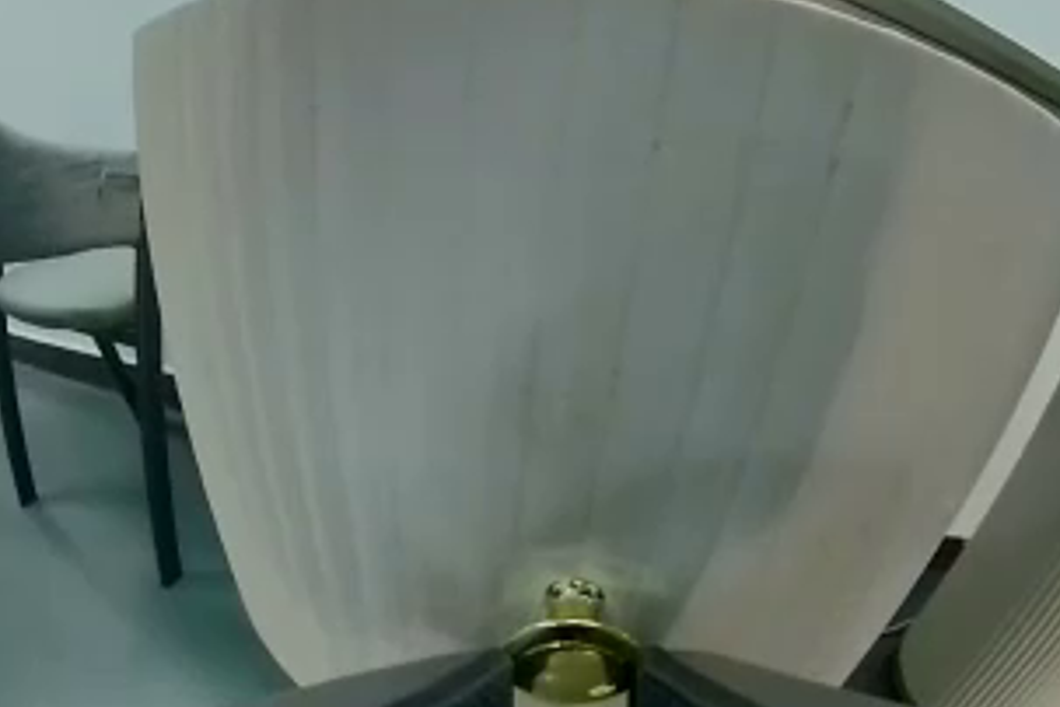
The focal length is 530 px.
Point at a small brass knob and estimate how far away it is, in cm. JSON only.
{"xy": [571, 649], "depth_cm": 9.9}
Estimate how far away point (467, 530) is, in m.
0.107
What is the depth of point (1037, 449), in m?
0.588
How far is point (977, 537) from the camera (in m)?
0.683
